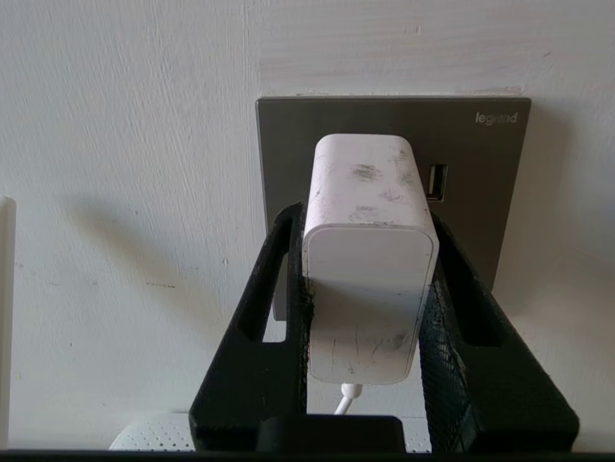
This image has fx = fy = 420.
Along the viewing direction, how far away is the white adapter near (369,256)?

About 91 mm.

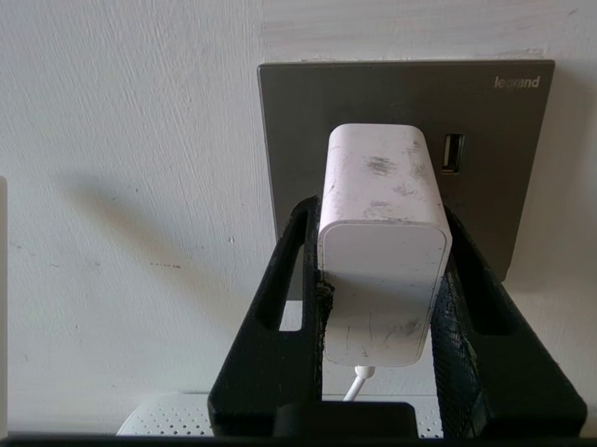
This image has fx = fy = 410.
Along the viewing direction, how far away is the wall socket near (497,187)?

About 124 mm.

